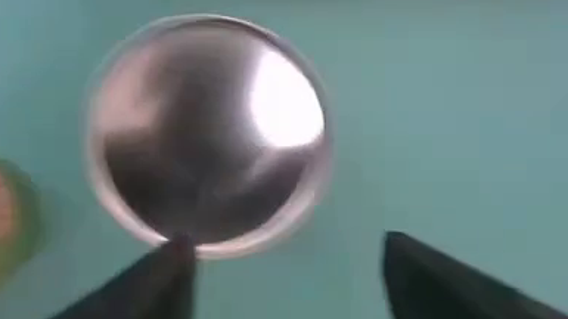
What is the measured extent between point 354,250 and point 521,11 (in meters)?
0.147

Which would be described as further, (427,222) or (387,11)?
(427,222)

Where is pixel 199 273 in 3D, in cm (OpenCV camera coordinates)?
(-4.3, 5.8, 23.8)

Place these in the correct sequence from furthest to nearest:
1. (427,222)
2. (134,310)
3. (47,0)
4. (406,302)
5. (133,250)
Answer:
1. (427,222)
2. (133,250)
3. (47,0)
4. (406,302)
5. (134,310)

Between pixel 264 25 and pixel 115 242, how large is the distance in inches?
4.99

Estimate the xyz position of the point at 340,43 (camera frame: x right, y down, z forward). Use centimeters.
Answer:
(2.6, -5.6, 23.4)

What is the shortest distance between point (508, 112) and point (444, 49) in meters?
0.049

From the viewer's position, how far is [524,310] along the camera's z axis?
71 millimetres

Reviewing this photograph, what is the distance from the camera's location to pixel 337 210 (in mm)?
247

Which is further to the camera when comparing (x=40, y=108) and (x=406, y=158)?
(x=406, y=158)

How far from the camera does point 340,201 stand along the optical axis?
247mm

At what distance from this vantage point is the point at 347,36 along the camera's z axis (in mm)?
234

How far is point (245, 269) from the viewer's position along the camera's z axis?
0.796 feet

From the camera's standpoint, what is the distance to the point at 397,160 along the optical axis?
0.816 ft

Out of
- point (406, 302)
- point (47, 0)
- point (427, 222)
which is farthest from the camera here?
point (427, 222)

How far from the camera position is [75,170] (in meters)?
0.219

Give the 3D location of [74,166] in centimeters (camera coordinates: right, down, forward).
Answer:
(-9.9, 0.3, 21.9)

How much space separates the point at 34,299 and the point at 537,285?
26.9cm

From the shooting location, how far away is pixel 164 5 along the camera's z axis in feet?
0.708

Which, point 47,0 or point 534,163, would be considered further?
point 534,163

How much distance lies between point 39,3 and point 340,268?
7.59 inches

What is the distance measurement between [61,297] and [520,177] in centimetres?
24.5

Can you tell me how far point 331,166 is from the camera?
0.243 m
